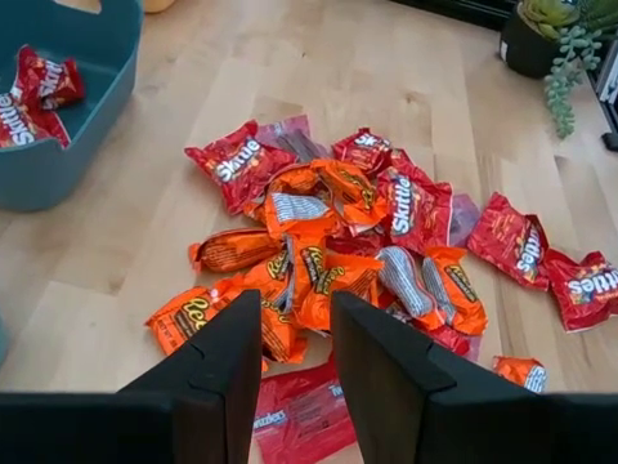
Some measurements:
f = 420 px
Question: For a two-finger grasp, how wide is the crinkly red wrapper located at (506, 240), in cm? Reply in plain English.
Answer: I'd put it at 6.1 centimeters.

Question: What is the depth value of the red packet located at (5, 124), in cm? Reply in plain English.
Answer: Depth: 33.2 centimeters.

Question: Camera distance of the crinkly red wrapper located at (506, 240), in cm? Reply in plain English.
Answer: Maybe 35.8 centimeters.

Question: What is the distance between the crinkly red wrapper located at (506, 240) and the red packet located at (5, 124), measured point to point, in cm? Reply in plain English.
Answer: roughly 42.8 centimeters

